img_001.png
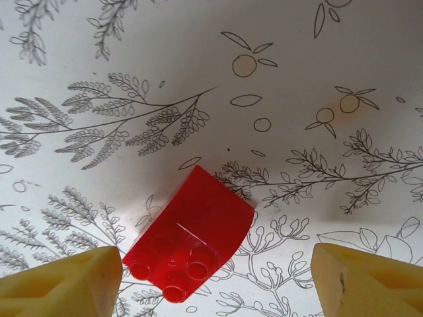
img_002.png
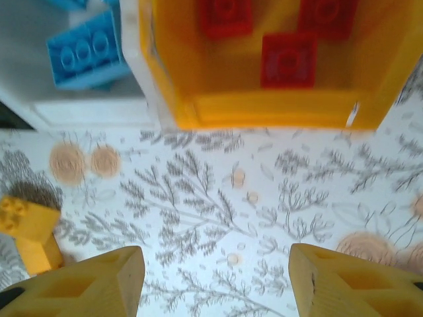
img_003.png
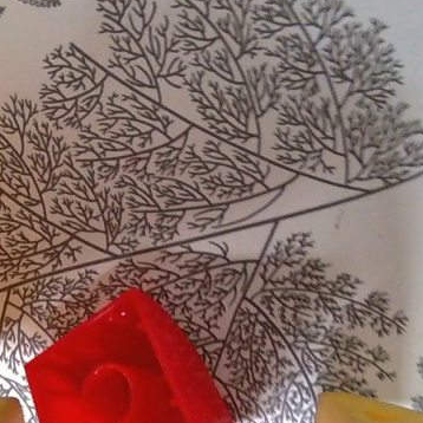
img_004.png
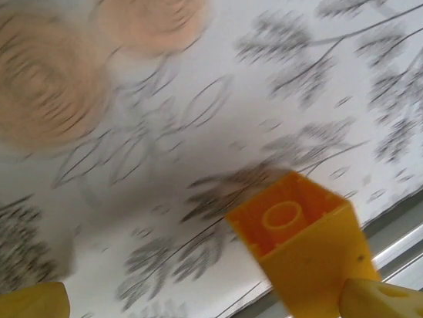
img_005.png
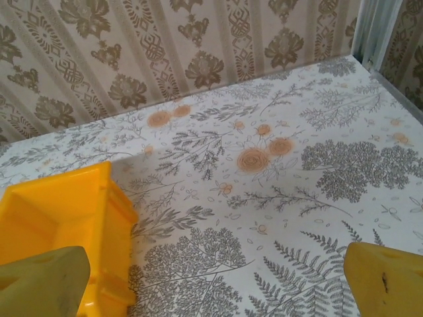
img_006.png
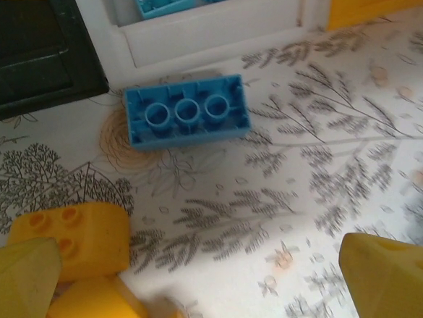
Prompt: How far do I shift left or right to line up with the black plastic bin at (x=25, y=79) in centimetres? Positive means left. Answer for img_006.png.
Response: 8.4

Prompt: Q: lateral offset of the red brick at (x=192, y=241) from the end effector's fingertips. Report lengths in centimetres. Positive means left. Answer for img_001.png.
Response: 1.0

